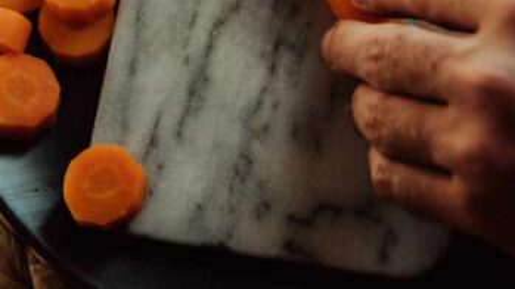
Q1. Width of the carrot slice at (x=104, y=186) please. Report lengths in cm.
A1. 2.9 cm.

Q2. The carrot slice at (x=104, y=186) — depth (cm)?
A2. 59.5 cm.

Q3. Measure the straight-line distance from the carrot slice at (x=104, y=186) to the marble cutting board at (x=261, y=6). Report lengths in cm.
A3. 8.4 cm.

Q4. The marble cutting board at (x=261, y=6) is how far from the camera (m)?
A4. 0.616 m.

